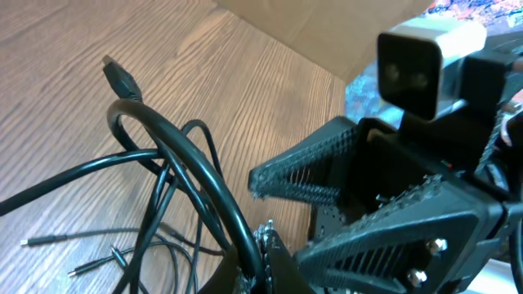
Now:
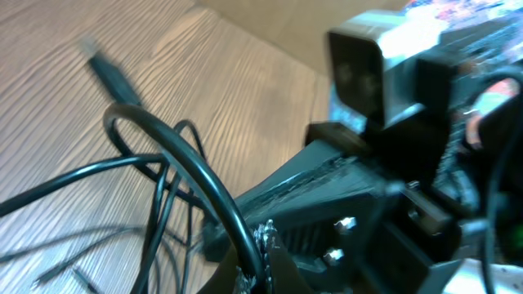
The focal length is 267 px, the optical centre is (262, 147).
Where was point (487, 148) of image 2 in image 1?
[516, 145]
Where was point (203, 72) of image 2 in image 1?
[224, 72]
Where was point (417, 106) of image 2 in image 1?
[462, 102]
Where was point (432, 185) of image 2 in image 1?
[471, 176]
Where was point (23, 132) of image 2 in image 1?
[62, 124]
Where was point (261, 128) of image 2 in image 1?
[279, 128]
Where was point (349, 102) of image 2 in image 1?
[391, 99]
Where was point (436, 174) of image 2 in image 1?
[474, 166]
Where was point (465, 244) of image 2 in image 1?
[503, 226]
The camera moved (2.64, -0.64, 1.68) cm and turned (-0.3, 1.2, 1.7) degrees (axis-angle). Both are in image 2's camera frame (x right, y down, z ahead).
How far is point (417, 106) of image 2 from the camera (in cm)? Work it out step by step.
Match in image 1: (462, 102)
Lens distortion: small
Without the rotation = (462, 102) rotated by (0.3, -1.2, -1.7) degrees = (452, 96)
Disparity in x = 452 − 417 = 35 px
Pixels from centre = 452 − 262 = 190 px
Depth = (focal length × move right − pixels from centre × move ahead) / disparity = (267 × 2.64 − 190 × 1.68) / 35 = (704.88 − 319.2) / 35 = 385.68 / 35 = 11.0 cm
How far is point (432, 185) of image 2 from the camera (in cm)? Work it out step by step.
Match in image 1: (471, 176)
Lens distortion: small
Without the rotation = (471, 176) rotated by (0.3, -1.2, -1.7) degrees = (463, 168)
Disparity in x = 463 − 432 = 31 px
Pixels from centre = 463 − 262 = 201 px
Depth = (focal length × move right − pixels from centre × move ahead) / disparity = (267 × 2.64 − 201 × 1.68) / 31 = (704.88 − 337.68) / 31 = 367.2 / 31 = 11.8 cm
